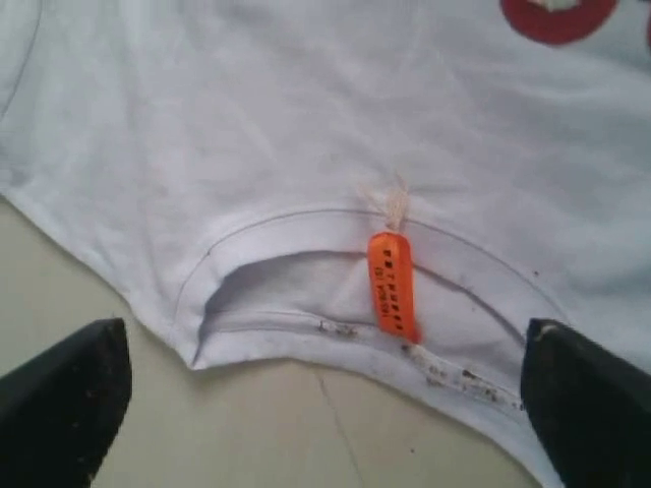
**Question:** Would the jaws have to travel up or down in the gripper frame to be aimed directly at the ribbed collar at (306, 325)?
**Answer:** Down

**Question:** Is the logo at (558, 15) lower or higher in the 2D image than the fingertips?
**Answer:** Higher

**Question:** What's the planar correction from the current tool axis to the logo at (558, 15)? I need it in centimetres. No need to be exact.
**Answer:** Right by 8 cm, up by 8 cm

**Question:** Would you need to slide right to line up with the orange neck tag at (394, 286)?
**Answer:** Yes

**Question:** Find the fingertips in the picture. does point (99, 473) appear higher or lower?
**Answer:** Lower

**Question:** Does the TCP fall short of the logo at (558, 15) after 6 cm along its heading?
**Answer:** Yes

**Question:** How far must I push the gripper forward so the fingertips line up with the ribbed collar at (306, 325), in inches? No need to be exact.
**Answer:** Approx. 4 in

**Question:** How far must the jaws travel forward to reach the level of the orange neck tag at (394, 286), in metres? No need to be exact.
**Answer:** Approx. 0.08 m

